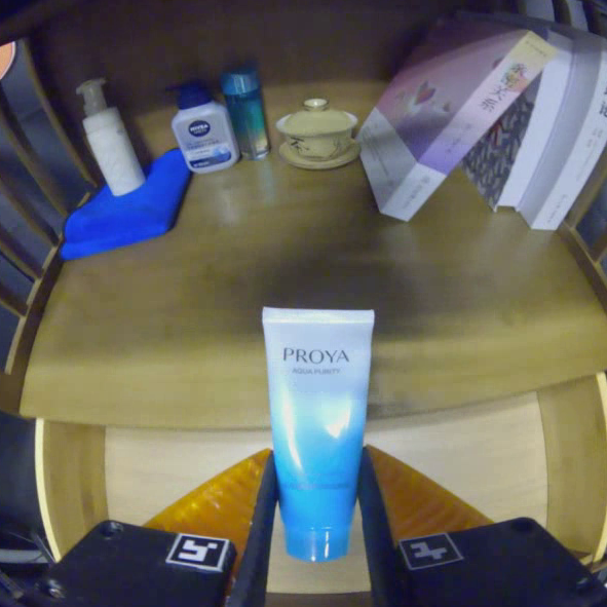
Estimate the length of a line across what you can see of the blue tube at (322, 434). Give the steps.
Real span ≈ 3.5 cm
Edge pixels: (271, 433), (363, 436)
Apparent span = √((363 - 271)² + (436 - 433)²) = 92 px
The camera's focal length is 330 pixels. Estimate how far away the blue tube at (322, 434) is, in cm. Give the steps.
Distance = focal length × real span / apparent span = 330 × 3.5 / 92 = 12.6 cm
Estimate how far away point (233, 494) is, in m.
0.097
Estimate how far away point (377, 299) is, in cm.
23.1
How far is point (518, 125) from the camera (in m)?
0.185
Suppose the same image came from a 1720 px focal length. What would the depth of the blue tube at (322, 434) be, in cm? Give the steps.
Distance = focal length × real span / apparent span = 1720 × 3.5 / 92 = 65.4 cm
